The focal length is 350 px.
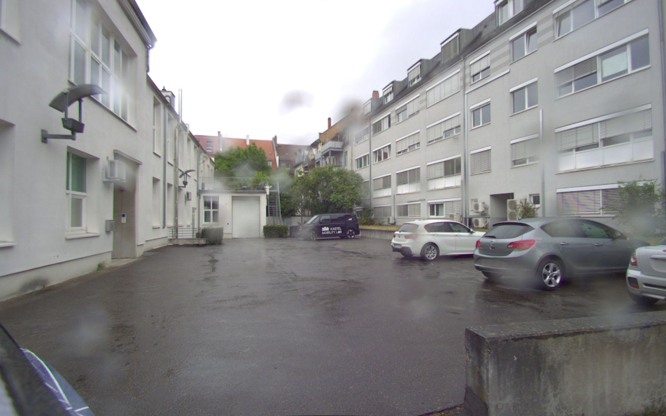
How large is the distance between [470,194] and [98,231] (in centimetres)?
2159

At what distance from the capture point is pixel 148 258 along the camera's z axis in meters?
12.8

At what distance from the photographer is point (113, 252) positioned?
494 inches

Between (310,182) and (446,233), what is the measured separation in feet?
85.6

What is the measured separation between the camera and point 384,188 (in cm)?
3632

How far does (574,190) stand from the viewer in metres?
17.0

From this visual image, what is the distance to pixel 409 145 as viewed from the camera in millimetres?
31556

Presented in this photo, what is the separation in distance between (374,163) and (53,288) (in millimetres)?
34184

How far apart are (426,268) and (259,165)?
5252 cm

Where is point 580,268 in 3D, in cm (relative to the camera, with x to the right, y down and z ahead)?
(531, 125, 727)

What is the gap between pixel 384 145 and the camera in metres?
36.2

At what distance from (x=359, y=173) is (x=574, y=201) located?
26.8m

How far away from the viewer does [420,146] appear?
1172 inches

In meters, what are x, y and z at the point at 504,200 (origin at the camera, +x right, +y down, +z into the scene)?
(11.50, -0.43, 22.58)

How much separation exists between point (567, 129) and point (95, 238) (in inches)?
810

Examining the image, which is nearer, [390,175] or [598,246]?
[598,246]

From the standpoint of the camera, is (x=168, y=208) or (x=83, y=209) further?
(x=168, y=208)

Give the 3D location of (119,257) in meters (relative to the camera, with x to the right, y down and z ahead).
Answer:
(-7.60, 1.80, 12.64)

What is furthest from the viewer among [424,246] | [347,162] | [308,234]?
[347,162]

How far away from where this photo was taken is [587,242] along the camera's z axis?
23.6ft

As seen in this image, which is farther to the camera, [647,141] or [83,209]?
[647,141]

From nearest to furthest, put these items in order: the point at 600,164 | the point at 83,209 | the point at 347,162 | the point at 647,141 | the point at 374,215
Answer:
the point at 83,209
the point at 647,141
the point at 600,164
the point at 374,215
the point at 347,162

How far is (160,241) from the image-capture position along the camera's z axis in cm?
1839
